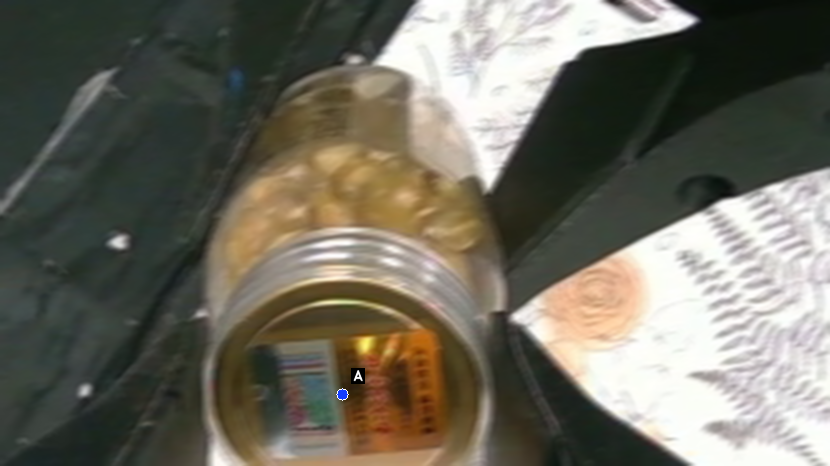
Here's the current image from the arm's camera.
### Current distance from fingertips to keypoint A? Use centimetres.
The gap from the gripper tips to keypoint A is around 1.4 centimeters.

